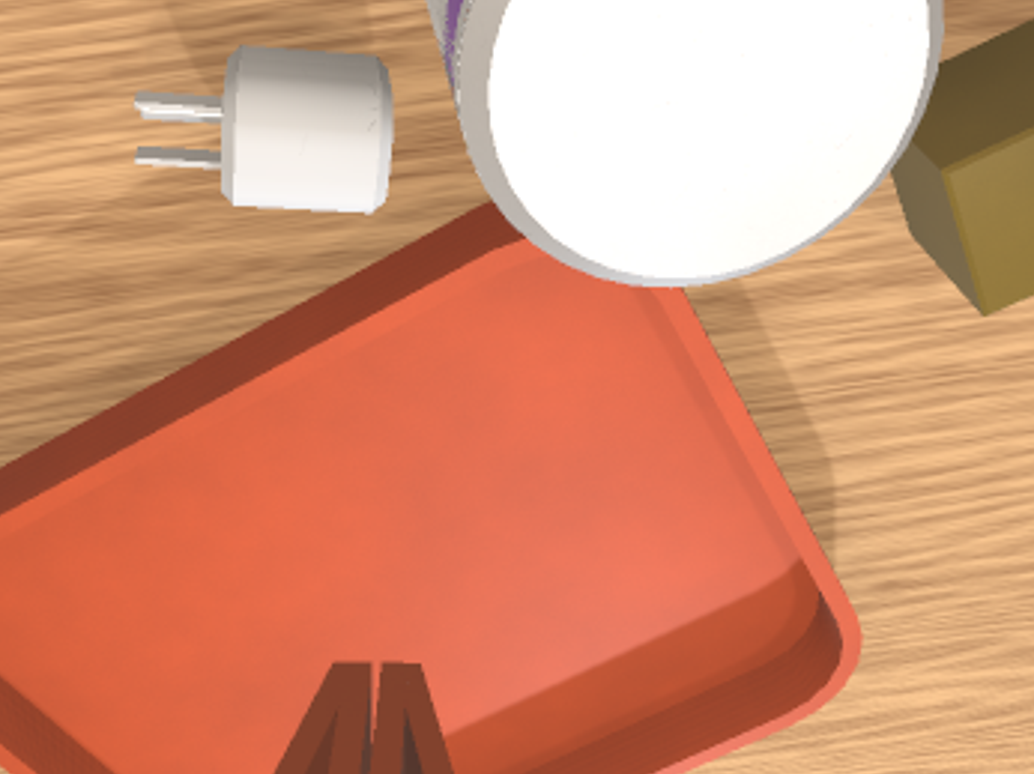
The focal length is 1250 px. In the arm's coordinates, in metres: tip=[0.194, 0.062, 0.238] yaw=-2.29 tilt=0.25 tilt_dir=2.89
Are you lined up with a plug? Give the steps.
Plug: at (291, 129)
Going straight down, the gripper lands at: (337, 120)
Error right in the picture ≈ -0.009 m
Error up in the picture ≈ -0.002 m
Picture right, in the arm's axes = (cos(yaw), sin(yaw)) = (cos(-2.29), sin(-2.29)) = (-0.659, -0.752)
Picture up, in the arm's axes = (-sin(yaw), cos(yaw)) = (0.752, -0.659)
Move = error right × picture right + error up × picture up = -0.009 × (-0.659, -0.752) + (-0.002) × (0.752, -0.659) = (0.004, 0.008) m
Target = tip + move = (0.194, 0.062) + (0.004, 0.008) = (0.198, 0.070) m
Length of the move = √(0.004² + 0.008²) = 0.009 m
Lined up (within 0.02 m)? 0.009 < 0.02, so yes
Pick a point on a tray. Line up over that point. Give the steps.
Tray: at (384, 530)
Going straight down, the gripper lands at: (337, 120)
Error right in the picture ≈ 0.010 m
Error up in the picture ≈ -0.141 m
Picture right, in the arm's axes = (cos(yaw), sin(yaw)) = (cos(-2.29), sin(-2.29)) = (-0.659, -0.752)
Picture up, in the arm's axes = (-sin(yaw), cos(yaw)) = (0.752, -0.659)
Move = error right × picture right + error up × picture up = 0.010 × (-0.659, -0.752) + (-0.141) × (0.752, -0.659) = (-0.113, 0.085) m
Target = tip + move = (0.194, 0.062) + (-0.113, 0.085) = (0.081, 0.147) m
Length of the move = √((-0.113)² + 0.085²) = 0.141 m
Already lined up (within 0.02 m)? 0.141 ≥ 0.02, so no
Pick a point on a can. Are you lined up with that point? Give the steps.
Can: at (667, 10)
Going straight down, the gripper lands at: (337, 120)
Error right in the picture ≈ 0.046 m
Error up in the picture ≈ 0.047 m
Picture right, in the arm's axes = (cos(yaw), sin(yaw)) = (cos(-2.29), sin(-2.29)) = (-0.659, -0.752)
Picture up, in the arm's axes = (-sin(yaw), cos(yaw)) = (0.752, -0.659)
Move = error right × picture right + error up × picture up = 0.046 × (-0.659, -0.752) + 0.047 × (0.752, -0.659) = (0.005, -0.066) m
Target = tip + move = (0.194, 0.062) + (0.005, -0.066) = (0.199, -0.004) m
Length of the move = √(0.005² + (-0.066)²) = 0.066 m
Lined up (within 0.02 m)? 0.066 ≥ 0.02, so no
